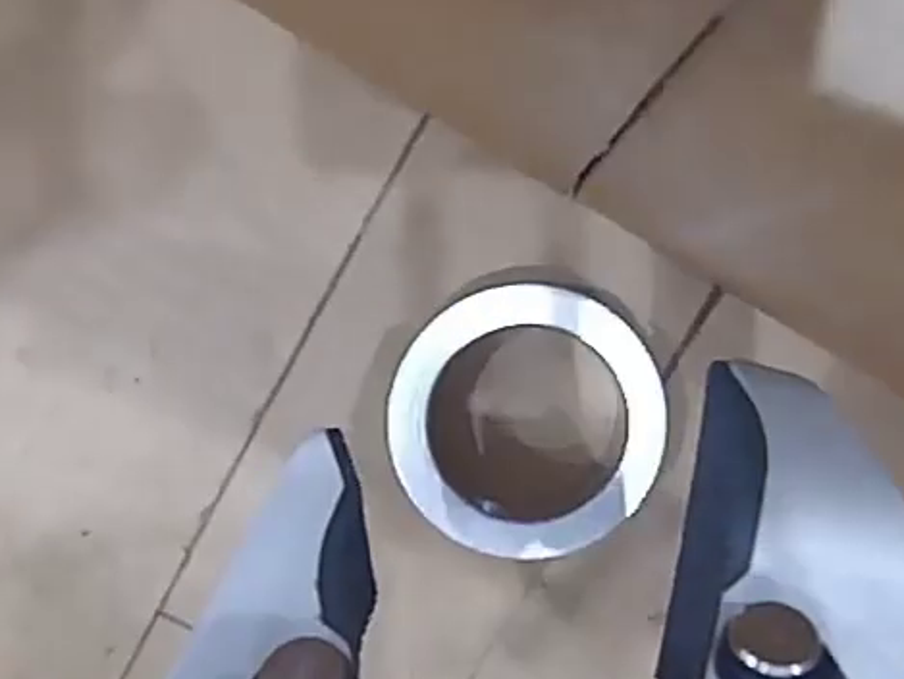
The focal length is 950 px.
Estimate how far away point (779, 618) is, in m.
0.088
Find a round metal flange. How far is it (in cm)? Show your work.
Position in the image: (513, 305)
Endpoints: (387, 433), (666, 408)
Apparent span = √((666 − 387)² + (433 − 408)²) = 280 px
True span ≈ 5.0 cm
Depth = focal length × true span ÷ apparent span = 950 × 5.0 ÷ 280 = 17.0 cm
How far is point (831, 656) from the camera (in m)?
0.086
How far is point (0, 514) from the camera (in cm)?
18.3
